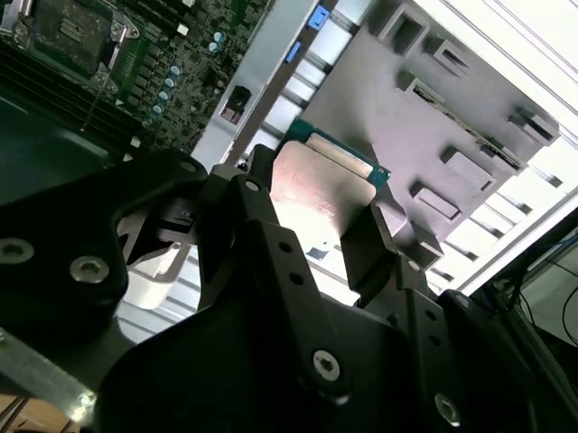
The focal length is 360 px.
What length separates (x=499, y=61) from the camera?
32.2cm

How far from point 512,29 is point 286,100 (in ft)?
0.681

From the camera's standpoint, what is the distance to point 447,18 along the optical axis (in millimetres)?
306

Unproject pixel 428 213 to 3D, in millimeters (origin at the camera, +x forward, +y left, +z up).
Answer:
(397, -156, 0)

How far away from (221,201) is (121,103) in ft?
0.937

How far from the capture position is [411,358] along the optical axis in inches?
3.10

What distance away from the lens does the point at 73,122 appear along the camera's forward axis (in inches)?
13.72

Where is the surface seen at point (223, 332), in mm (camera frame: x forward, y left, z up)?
(70, 13, -23)

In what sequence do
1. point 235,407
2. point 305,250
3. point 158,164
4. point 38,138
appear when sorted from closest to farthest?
point 235,407 → point 158,164 → point 305,250 → point 38,138

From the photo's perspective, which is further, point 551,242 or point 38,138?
point 551,242

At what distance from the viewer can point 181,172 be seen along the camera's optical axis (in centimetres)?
10.5

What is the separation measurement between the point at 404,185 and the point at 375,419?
1.118ft

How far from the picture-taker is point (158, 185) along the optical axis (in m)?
0.095

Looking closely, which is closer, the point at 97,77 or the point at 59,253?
the point at 59,253

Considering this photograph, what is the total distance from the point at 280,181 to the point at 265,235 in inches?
2.35

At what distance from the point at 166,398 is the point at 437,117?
13.96 inches

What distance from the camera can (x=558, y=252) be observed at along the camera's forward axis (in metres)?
1.226

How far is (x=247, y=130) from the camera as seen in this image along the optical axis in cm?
34.7

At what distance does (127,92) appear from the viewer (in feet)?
1.094

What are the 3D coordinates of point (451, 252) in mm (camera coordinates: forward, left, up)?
(430, -197, -46)

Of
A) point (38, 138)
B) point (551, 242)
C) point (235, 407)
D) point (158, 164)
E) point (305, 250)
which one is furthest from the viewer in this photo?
point (551, 242)

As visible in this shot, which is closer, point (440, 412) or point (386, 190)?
point (440, 412)

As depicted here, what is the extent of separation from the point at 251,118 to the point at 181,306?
289mm
